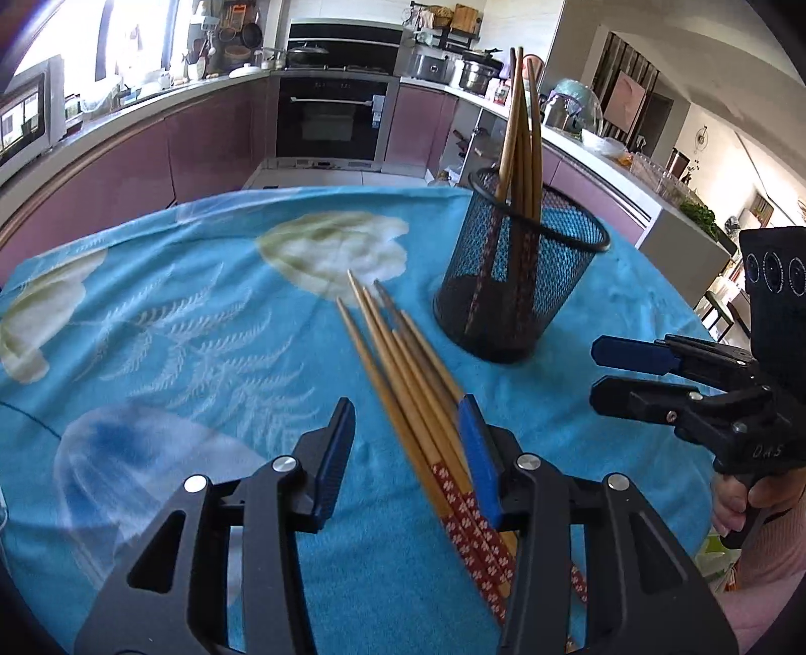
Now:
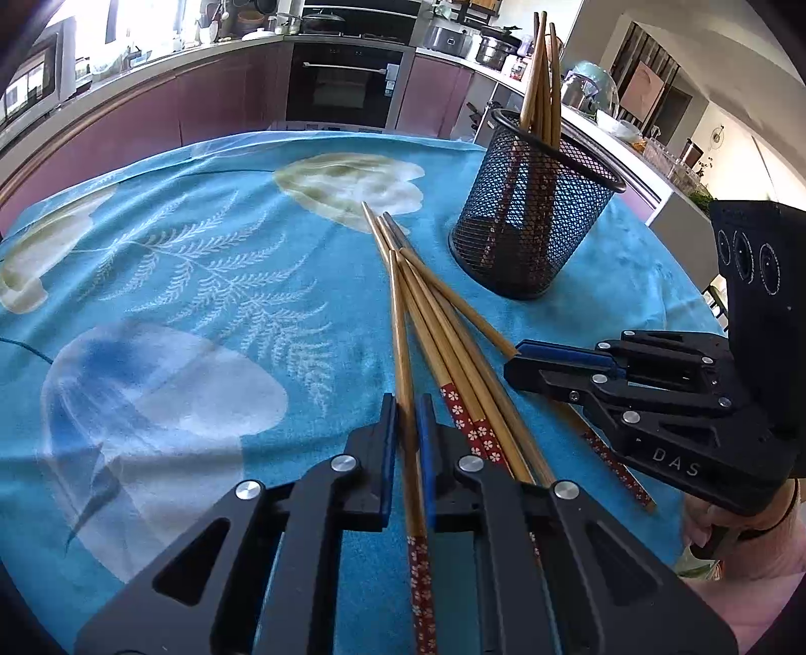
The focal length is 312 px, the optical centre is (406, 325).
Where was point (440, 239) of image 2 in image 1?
[424, 304]
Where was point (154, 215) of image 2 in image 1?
[144, 289]
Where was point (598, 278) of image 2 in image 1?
[587, 323]
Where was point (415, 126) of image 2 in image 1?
[404, 157]
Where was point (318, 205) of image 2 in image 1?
[302, 277]
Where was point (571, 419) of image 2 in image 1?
hidden
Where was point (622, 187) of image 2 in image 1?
[606, 244]
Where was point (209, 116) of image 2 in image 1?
[199, 156]
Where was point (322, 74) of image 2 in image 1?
[309, 109]
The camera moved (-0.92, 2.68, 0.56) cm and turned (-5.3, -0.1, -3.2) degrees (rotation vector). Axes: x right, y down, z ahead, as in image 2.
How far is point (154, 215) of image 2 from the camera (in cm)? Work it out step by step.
Match in image 1: (144, 289)
Lens distortion: too large to triangulate
Depth ≈ 16.0 cm
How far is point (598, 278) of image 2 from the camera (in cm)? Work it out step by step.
Match in image 1: (587, 323)
Lens distortion: too large to triangulate
Depth ≈ 24.0 cm
